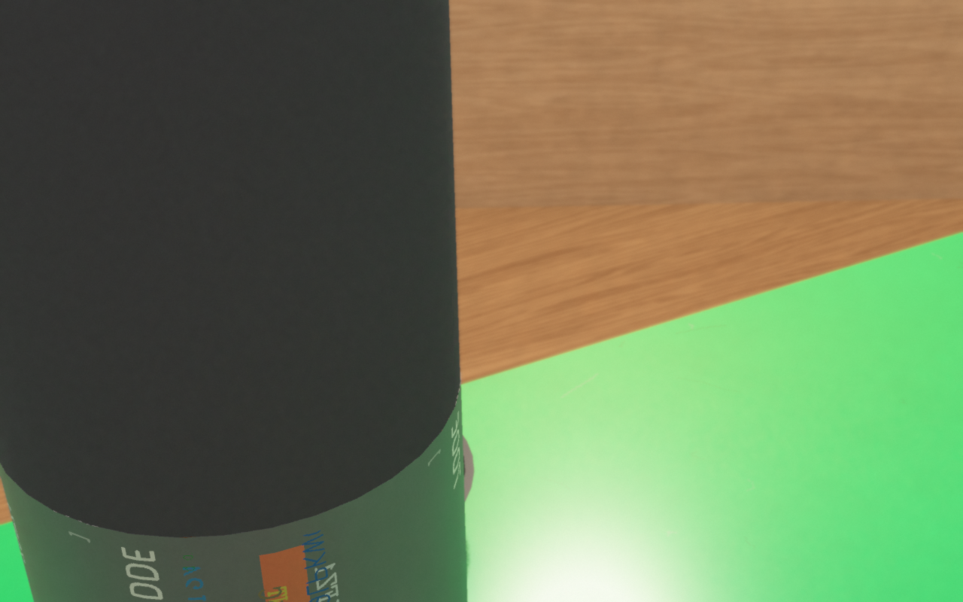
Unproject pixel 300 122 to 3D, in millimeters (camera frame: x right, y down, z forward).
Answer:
(-25, -25, 188)

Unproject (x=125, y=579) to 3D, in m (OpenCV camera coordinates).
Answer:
(-0.060, 0.047, 0.227)

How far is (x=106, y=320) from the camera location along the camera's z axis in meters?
0.198

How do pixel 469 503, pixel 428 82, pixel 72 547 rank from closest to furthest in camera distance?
pixel 428 82 → pixel 72 547 → pixel 469 503

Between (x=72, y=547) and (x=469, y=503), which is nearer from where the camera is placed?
(x=72, y=547)

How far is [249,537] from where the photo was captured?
22.1 centimetres

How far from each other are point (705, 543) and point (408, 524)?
0.728 feet

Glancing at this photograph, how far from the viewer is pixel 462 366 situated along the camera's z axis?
6.860 feet

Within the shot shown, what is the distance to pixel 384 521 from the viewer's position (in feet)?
0.770

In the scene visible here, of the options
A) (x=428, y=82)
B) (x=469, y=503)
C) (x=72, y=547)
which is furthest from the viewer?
(x=469, y=503)

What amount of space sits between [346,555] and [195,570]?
0.026 meters

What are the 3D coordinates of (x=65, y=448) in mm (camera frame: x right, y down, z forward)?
(-66, 24, 215)

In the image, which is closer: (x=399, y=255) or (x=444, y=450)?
(x=399, y=255)

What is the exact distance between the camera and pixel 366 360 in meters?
0.216

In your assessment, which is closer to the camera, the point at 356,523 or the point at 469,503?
the point at 356,523

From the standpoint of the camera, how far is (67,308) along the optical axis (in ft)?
0.651

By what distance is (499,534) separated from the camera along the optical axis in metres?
0.447

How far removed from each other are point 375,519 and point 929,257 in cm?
42.4

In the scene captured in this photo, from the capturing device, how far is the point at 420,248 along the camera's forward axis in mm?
218

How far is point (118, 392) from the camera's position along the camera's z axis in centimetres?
20.5

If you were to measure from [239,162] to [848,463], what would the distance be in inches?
13.37

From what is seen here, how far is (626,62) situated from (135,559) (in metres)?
2.223

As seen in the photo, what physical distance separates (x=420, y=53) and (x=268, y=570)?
0.090 metres
